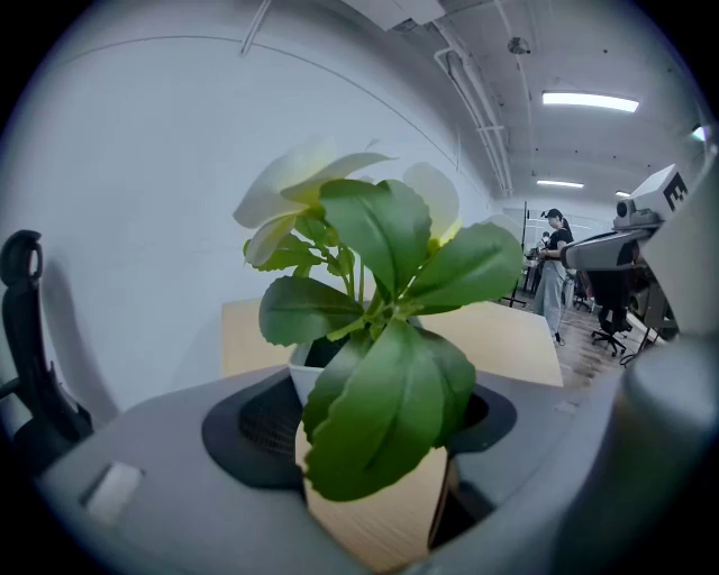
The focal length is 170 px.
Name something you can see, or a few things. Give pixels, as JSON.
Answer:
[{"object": "potted plant", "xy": [376, 405]}]

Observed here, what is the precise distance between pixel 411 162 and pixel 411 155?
6.4 centimetres

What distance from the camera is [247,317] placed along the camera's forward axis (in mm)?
505

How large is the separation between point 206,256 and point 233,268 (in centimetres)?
12.3

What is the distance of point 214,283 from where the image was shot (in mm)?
575

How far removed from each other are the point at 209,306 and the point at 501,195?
6615 millimetres

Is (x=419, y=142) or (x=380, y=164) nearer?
(x=380, y=164)

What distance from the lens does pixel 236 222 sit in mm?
589

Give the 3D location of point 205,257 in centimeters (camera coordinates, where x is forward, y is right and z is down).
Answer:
(53.4, -62.9, -11.3)

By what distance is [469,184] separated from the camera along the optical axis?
7.435 feet

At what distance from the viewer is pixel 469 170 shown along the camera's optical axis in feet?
7.24

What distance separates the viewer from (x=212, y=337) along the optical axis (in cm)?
60.0

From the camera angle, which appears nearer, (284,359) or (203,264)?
(284,359)

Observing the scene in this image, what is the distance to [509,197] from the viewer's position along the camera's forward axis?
378.8cm

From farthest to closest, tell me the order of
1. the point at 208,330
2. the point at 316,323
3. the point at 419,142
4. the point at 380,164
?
the point at 419,142
the point at 380,164
the point at 208,330
the point at 316,323

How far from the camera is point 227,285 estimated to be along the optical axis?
0.61m

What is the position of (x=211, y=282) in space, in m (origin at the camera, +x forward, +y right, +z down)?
(0.569, -0.622, -0.014)

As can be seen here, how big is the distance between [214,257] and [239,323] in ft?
1.10
